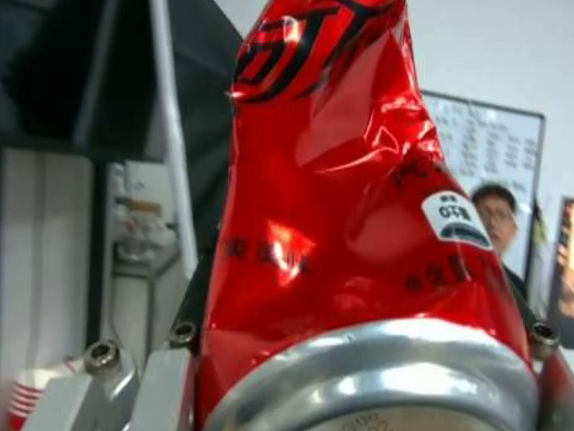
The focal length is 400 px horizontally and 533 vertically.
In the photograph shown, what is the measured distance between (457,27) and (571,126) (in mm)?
930

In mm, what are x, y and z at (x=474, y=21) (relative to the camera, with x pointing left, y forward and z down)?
(-1222, 2547, -945)

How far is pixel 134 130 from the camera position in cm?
113.0

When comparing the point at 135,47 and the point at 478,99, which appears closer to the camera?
the point at 135,47

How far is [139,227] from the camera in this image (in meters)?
1.94

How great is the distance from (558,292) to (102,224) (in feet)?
4.53

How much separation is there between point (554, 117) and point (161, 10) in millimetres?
2602

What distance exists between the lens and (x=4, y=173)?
77.3 centimetres

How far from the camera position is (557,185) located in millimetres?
2589

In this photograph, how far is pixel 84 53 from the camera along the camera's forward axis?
85.8cm

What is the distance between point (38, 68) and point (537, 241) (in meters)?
2.86

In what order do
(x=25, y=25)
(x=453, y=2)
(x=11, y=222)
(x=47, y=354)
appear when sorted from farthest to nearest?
(x=453, y=2) > (x=47, y=354) > (x=11, y=222) > (x=25, y=25)

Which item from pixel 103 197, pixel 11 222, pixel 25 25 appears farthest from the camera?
pixel 103 197

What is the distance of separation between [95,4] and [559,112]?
9.185ft

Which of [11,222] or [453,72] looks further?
[453,72]

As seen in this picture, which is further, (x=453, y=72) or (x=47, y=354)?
(x=453, y=72)

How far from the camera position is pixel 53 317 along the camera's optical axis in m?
1.07

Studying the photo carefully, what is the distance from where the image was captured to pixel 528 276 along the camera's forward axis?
8.512ft

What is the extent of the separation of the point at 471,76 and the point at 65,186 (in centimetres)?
241.9

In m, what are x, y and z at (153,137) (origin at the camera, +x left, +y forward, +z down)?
(0.419, 1.283, -0.184)

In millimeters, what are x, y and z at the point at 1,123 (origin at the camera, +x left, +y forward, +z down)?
(453, 655, -109)

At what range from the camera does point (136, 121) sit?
114.4 cm

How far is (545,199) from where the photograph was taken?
102.19 inches
